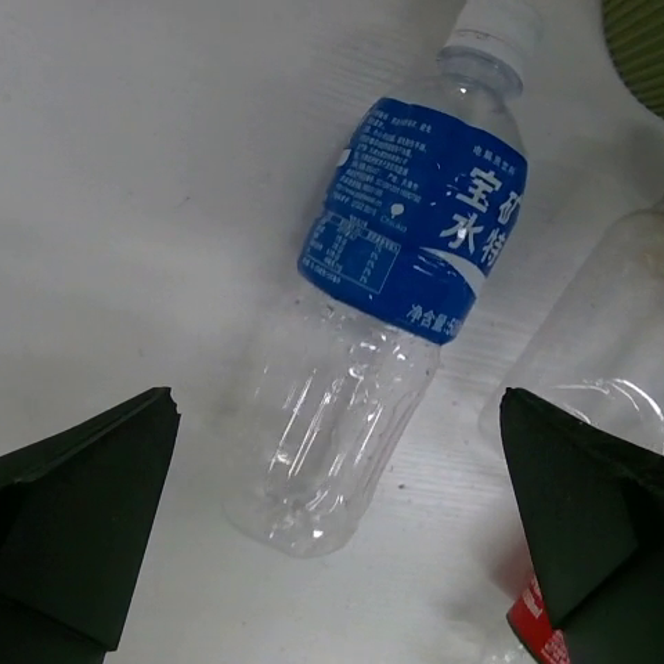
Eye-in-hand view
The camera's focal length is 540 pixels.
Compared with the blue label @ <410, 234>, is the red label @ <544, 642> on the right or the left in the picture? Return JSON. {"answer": "right"}
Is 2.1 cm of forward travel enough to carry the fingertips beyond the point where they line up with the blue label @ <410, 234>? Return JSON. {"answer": false}
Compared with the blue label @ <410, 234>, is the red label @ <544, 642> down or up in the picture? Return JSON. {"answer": "down"}
